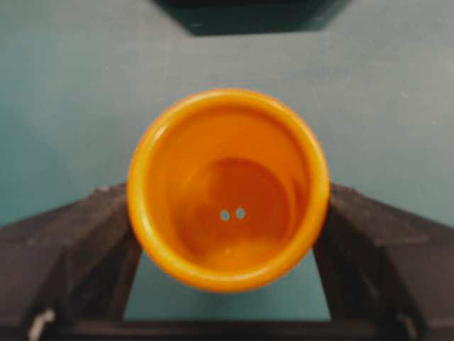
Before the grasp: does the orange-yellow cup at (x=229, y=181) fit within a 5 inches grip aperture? yes
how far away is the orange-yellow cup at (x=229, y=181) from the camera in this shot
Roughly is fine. Maybe 16 centimeters.
